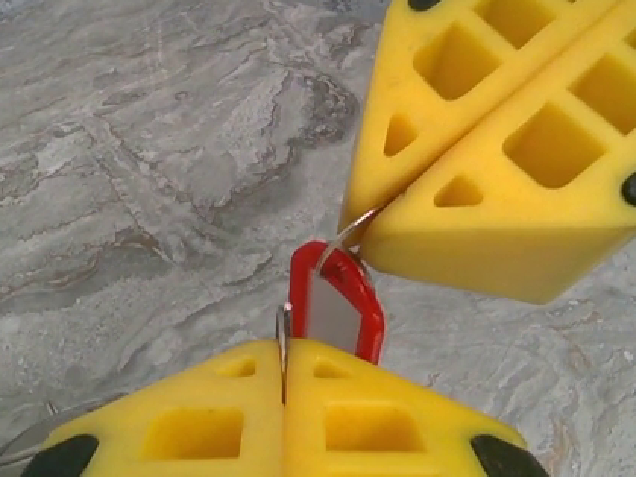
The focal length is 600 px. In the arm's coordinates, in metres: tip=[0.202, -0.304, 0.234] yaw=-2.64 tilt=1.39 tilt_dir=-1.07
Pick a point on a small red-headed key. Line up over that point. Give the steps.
Small red-headed key: pixel (334, 304)
Where the gripper would land: below the picture
Gap right in the picture ≈ 0.008 m
Gap up in the picture ≈ 0.009 m
Picture right, in the arm's axes = (cos(yaw), sin(yaw)) = (cos(-2.64), sin(-2.64)) = (-0.877, -0.481)
Picture up, in the arm's axes = (-sin(yaw), cos(yaw)) = (0.481, -0.877)
Move = gap right * picture right + gap up * picture up = 0.008 * (-0.877, -0.481) + 0.009 * (0.481, -0.877) = (-0.003, -0.012) m
Goal = tip + move = (0.202, -0.304) + (-0.003, -0.012) = (0.199, -0.316) m
Distance to move = sqrt((-0.003)^2 + (-0.012)^2) = 0.012 m
Already lined up (within 0.02 m)? 0.012 < 0.02, so yes
